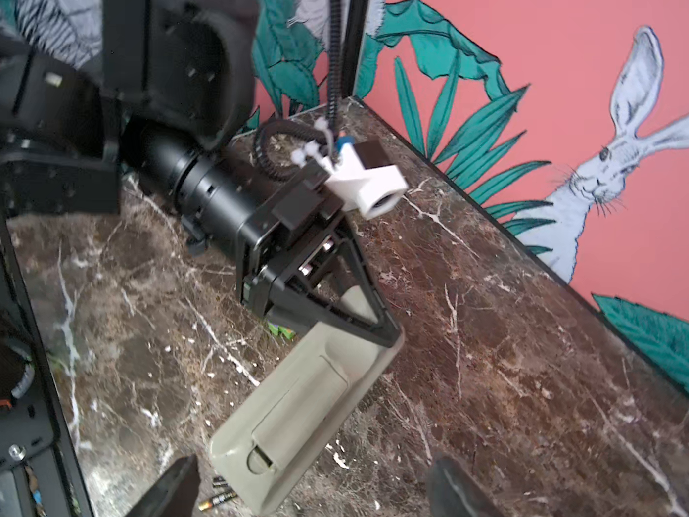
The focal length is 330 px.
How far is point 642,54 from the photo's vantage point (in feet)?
1.536

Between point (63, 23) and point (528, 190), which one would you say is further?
point (528, 190)

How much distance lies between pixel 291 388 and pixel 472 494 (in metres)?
0.119

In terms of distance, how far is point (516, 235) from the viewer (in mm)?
673

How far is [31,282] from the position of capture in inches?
16.97

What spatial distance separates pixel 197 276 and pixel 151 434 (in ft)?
0.688

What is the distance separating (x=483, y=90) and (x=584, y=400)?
485 millimetres

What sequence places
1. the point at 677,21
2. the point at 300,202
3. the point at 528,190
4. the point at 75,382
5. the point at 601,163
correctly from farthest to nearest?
the point at 528,190, the point at 601,163, the point at 677,21, the point at 75,382, the point at 300,202

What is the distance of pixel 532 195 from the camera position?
625mm

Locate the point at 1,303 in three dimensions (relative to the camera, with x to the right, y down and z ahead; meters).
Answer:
(-0.472, 0.056, 0.407)

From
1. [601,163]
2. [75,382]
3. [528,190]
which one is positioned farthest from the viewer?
[528,190]

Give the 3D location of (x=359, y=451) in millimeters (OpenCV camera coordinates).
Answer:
(16, 221, 393)

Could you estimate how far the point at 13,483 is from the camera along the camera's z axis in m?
0.305

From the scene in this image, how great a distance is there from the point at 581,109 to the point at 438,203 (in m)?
0.231

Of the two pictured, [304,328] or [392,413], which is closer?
[304,328]

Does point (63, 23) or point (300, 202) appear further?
point (63, 23)

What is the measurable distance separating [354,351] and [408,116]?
2.186 feet

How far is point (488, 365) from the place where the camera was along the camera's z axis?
48.9 cm

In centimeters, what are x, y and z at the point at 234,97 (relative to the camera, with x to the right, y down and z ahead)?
(-5.8, -7.7, 17.2)

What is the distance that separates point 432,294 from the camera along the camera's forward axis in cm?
54.1

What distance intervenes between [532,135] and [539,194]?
0.092 metres

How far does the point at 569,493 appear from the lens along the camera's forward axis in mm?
414

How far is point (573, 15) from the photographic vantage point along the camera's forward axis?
1.649ft
